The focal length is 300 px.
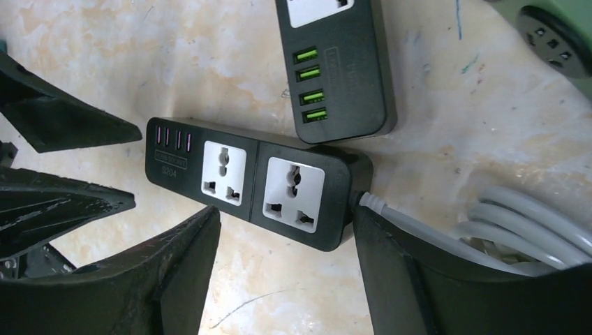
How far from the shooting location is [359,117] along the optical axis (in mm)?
147

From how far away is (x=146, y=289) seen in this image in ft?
0.239

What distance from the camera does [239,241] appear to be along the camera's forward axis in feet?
0.752

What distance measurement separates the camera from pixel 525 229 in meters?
0.131

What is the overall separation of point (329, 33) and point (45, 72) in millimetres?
334

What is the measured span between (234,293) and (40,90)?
19.8 centimetres

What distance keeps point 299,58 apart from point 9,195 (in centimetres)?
17.2

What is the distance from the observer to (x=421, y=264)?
78mm

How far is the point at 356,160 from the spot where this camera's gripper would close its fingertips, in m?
0.043

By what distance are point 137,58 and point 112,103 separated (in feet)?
0.175

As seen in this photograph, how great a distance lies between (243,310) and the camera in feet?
0.776

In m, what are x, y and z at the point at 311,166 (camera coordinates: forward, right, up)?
(0.149, 0.008, 0.002)

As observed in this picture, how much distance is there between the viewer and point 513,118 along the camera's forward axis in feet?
0.473

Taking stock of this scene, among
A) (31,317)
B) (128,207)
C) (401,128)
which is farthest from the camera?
(128,207)

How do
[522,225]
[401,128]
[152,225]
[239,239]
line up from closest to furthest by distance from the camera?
[522,225] → [401,128] → [239,239] → [152,225]

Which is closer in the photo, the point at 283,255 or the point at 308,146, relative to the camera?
the point at 308,146

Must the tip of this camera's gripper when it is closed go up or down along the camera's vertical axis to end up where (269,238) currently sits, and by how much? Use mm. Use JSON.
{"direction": "down", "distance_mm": 29}

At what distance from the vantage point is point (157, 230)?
271 mm

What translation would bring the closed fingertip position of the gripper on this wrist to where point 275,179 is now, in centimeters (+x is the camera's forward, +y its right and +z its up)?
(1.2, -0.7, 1.5)

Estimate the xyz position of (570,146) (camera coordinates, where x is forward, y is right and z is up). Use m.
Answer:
(0.136, 0.125, 0.010)

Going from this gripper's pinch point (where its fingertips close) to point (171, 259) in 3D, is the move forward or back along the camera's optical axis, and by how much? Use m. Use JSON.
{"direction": "back", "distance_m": 0.062}

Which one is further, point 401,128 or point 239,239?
point 239,239

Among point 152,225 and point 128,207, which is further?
point 152,225

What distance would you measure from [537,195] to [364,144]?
88 mm

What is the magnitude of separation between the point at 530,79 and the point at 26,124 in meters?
0.309

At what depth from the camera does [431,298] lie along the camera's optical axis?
2.66 inches

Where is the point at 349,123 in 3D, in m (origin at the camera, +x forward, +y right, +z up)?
(0.149, 0.026, 0.023)
